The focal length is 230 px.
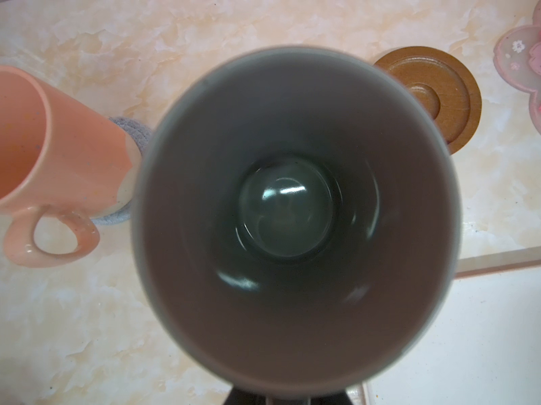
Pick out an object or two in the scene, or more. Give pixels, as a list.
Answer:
- tall grey cup [293, 217]

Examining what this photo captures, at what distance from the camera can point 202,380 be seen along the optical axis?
0.682ft

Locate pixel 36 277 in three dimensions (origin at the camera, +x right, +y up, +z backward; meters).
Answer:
(-0.235, -0.071, -0.249)

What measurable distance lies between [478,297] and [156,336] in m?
0.284

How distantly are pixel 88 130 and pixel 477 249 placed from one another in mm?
321

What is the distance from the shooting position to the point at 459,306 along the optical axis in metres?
0.179

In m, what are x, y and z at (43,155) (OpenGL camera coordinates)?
(-0.134, 0.026, -0.145)

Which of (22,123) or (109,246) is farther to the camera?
(109,246)

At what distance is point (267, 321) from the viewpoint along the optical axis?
8.3 cm

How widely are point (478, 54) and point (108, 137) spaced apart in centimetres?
34.5

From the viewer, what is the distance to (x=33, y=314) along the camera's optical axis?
0.798ft

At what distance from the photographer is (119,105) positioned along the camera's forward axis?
26.3 centimetres

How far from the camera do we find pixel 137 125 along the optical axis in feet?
0.817

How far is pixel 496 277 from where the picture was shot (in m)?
0.177

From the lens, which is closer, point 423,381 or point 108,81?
point 423,381

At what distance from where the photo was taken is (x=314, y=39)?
23.6cm

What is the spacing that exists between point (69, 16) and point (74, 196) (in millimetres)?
264

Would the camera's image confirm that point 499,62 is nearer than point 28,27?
Yes
